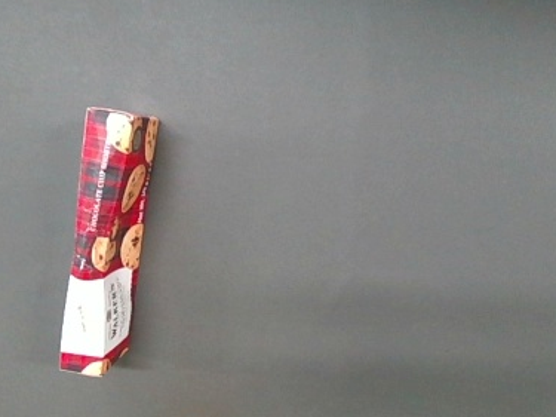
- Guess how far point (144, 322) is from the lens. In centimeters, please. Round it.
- Around 57 cm
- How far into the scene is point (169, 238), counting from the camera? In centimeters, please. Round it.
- Around 56 cm
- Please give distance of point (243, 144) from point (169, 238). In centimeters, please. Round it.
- Around 12 cm
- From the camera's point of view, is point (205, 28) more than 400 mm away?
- Yes
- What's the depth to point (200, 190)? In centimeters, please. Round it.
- Around 55 cm
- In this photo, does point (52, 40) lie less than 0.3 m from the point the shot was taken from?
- No
